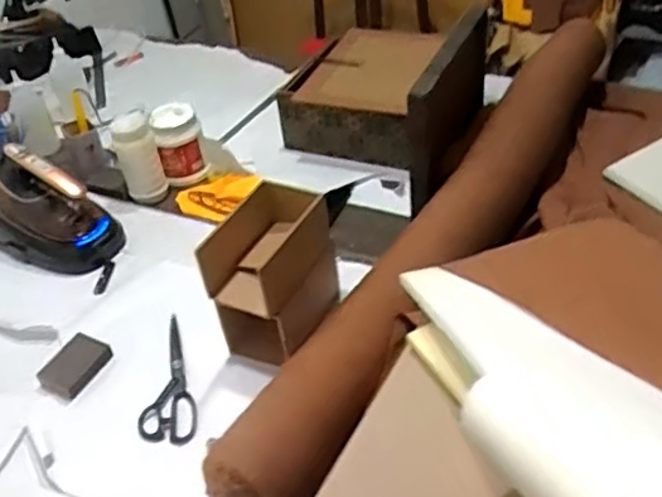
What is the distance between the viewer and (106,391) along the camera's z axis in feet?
3.491

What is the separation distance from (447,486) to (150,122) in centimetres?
97.9

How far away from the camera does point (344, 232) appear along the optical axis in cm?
130.5

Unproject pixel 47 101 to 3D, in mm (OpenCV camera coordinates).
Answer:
(-725, -376, 1820)

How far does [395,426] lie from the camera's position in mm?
744

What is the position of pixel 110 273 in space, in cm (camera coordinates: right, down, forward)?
(-38.8, 4.3, 125.1)

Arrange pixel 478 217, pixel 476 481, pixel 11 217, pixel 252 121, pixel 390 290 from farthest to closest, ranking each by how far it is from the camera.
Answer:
pixel 252 121
pixel 11 217
pixel 478 217
pixel 390 290
pixel 476 481

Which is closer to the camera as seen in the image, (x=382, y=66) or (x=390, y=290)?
(x=390, y=290)

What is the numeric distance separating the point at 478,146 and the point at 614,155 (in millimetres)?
291

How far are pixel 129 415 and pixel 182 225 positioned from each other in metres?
0.448

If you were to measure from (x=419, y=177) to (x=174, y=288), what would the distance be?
1.488 feet

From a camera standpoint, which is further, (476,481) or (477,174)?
(477,174)

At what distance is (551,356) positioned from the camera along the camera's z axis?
2.166 feet

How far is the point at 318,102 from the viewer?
1.477m

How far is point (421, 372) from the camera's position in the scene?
0.793 meters

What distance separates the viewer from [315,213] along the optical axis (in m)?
1.028

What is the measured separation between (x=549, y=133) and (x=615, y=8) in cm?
120.9

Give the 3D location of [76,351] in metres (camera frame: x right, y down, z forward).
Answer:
(-0.397, 0.160, 1.111)

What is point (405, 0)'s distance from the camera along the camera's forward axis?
2470 mm

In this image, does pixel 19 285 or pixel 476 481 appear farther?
pixel 19 285

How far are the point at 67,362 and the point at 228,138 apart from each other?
71.1 cm

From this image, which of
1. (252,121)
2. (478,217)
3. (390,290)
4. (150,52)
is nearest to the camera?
(390,290)

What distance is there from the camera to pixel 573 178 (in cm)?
132.2
